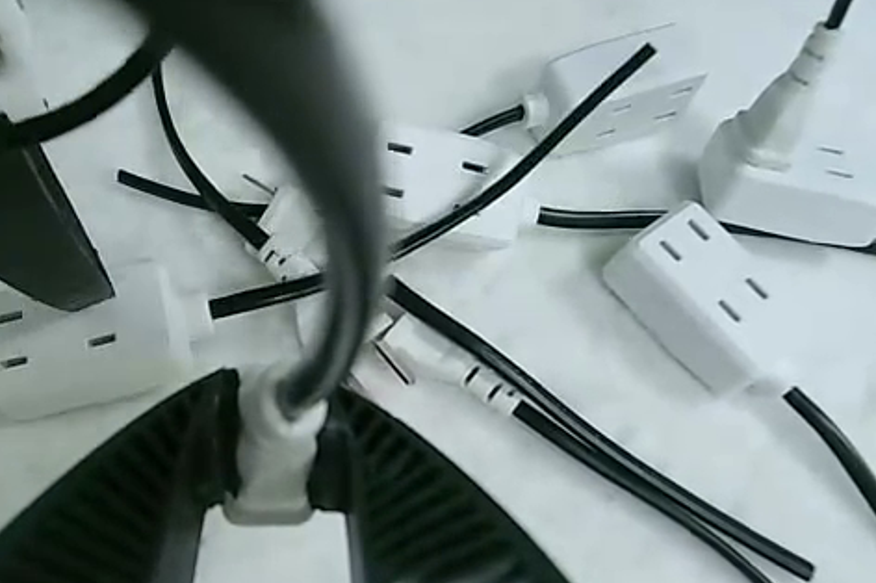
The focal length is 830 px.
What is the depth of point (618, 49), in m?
0.248
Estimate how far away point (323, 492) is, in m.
0.121
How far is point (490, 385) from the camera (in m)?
0.215
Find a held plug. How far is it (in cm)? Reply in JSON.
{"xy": [268, 481], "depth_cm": 12.2}
